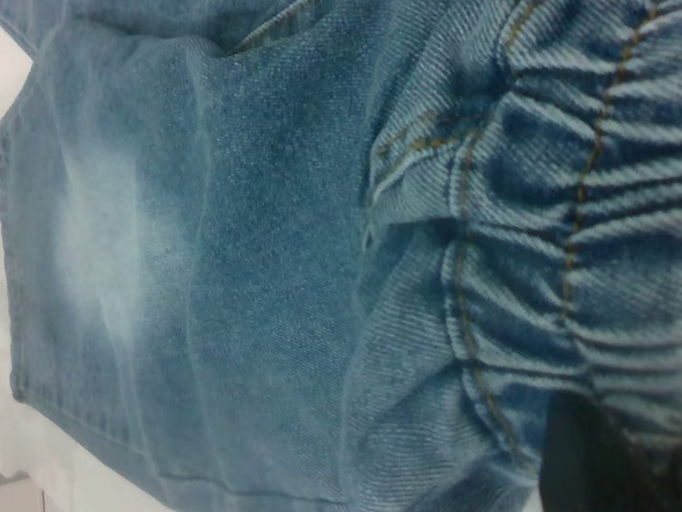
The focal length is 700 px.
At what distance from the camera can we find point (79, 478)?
1.349ft

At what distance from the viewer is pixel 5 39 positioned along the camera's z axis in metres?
0.448

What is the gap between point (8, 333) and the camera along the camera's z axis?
19.56 inches

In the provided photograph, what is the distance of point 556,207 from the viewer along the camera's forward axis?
0.419 ft

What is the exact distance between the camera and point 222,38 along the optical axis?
0.776 feet

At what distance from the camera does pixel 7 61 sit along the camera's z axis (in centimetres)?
44.9

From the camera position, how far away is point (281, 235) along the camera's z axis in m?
0.209
